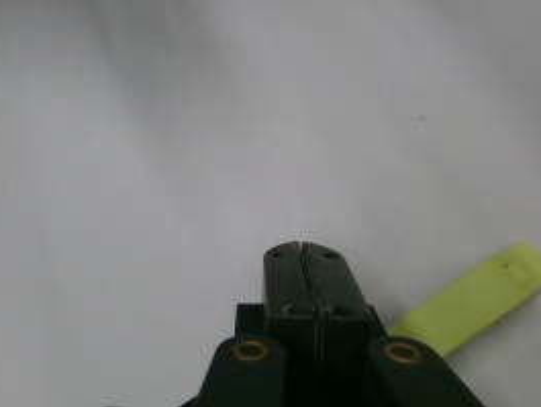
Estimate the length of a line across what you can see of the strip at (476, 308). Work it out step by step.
Real size: about 1.3 cm
Opposite edges: (457, 279), (489, 327)
Size in the image = sqrt((489 - 457)^2 + (327 - 279)^2) = 58 px
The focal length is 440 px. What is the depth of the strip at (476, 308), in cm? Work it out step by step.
Distance = focal length * real size / size in the image = 440 * 1.3 / 58 = 9.9 cm
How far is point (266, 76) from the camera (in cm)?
15.7
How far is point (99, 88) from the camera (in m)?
0.17
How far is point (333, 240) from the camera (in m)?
0.13
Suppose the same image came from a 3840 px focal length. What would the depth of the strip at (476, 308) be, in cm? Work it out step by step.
Distance = focal length * real size / size in the image = 3840 * 1.3 / 58 = 86.1 cm
